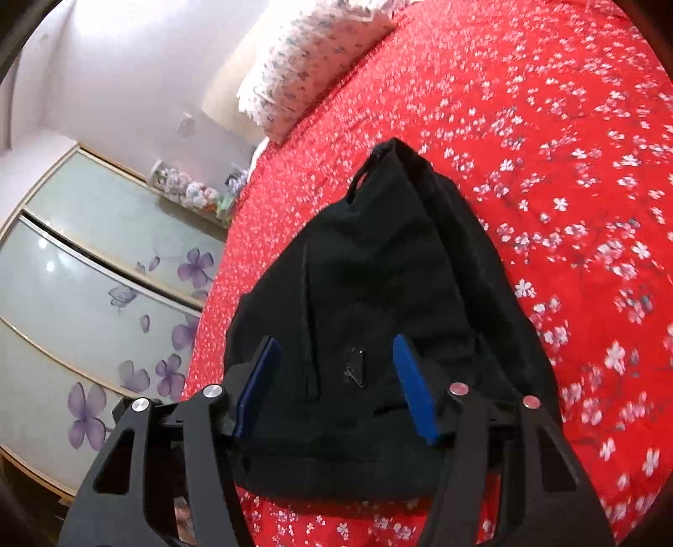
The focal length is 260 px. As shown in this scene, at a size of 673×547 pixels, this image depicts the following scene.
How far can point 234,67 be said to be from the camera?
1.129 meters

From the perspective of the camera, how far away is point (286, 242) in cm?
41.8

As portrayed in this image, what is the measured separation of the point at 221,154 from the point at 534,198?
209.9 cm

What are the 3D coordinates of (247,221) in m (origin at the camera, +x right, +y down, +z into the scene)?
(-0.295, -0.175, 0.801)

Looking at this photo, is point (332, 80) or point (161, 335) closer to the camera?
point (332, 80)

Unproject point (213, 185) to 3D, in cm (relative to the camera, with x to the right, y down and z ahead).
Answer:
(-105.5, -75.7, 194.0)

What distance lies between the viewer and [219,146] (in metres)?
1.663

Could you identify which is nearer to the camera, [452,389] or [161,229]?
[452,389]

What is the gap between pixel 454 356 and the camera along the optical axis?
11.2cm

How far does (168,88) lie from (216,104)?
47.2 cm

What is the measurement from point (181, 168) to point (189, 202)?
0.323 metres

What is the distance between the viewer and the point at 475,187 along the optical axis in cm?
15.5

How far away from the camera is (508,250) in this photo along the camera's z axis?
0.121m

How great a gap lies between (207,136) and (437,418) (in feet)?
6.979

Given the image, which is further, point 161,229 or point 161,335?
point 161,229

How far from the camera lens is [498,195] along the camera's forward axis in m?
0.137

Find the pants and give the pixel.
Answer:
(379, 295)

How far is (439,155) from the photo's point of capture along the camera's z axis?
0.652ft
